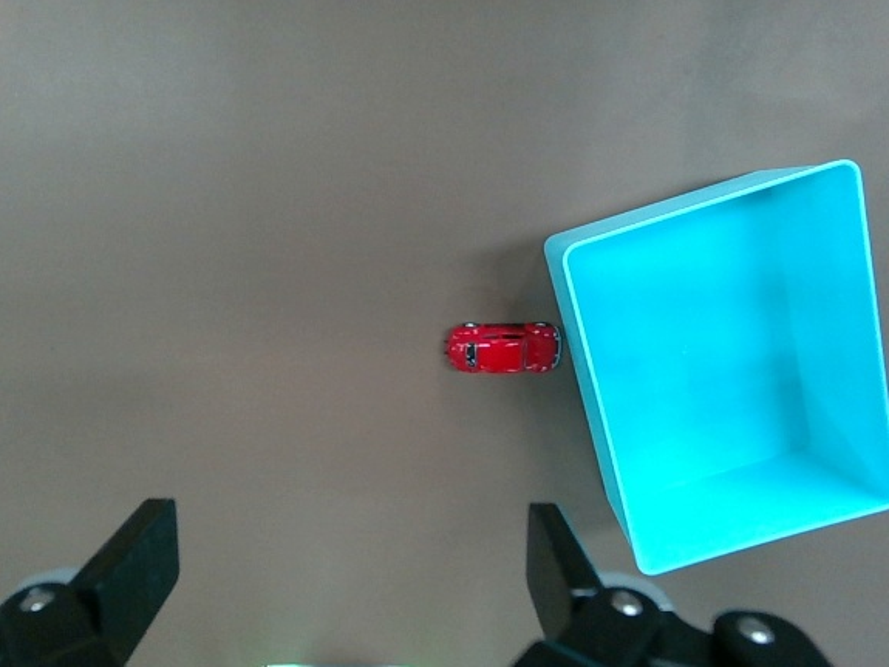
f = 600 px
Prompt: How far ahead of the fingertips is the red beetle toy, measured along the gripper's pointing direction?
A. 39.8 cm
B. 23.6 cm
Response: A. 39.8 cm

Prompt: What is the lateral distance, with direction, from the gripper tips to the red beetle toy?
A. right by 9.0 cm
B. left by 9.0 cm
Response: A. right by 9.0 cm

